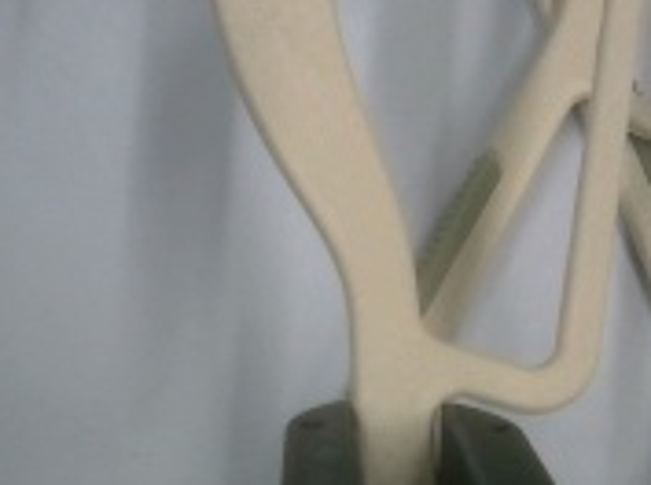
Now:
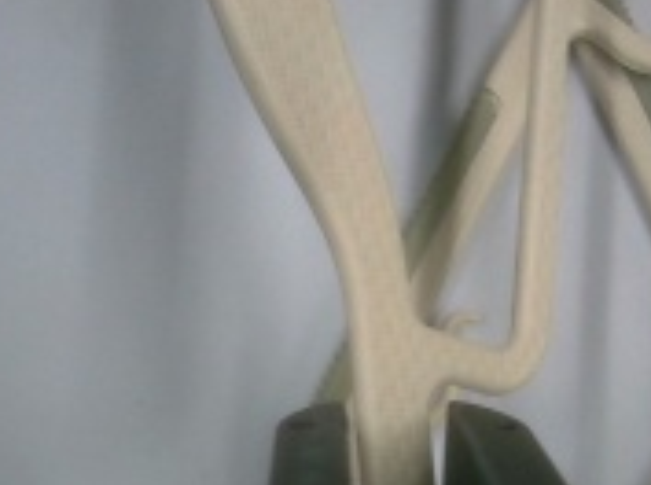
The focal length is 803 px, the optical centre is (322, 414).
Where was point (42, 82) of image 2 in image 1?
[42, 120]
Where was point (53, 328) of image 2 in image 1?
[49, 376]
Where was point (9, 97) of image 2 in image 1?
[8, 134]
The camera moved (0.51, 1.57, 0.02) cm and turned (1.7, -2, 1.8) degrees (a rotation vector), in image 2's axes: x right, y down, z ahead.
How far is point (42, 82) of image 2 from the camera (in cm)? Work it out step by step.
Match in image 1: (42, 120)
Lens distortion: small
With the camera's turn undone = (42, 120) rotated by (-1.7, 2, -1.8) degrees = (67, 158)
Disparity in y = 158 − 82 = 76 px
Pixels from centre = 158 − 414 = -256 px
Depth = (focal length × move down − pixels from centre × move ahead) / disparity = (803 × 1.57 − (-256) × 0.02) / 76 = (1260.71 − (-5.12)) / 76 = 1265.83 / 76 = 16.7 cm
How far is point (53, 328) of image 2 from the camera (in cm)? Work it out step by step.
Match in image 1: (49, 376)
Lens distortion: small
With the camera's turn undone = (49, 376) rotated by (-1.7, 2, -1.8) degrees = (79, 408)
Disparity in y = 408 − 328 = 80 px
Pixels from centre = 408 − 414 = -6 px
Depth = (focal length × move down − pixels from centre × move ahead) / disparity = (803 × 1.57 − (-6) × 0.02) / 80 = (1260.71 − (-0.12)) / 80 = 1260.83 / 80 = 15.8 cm
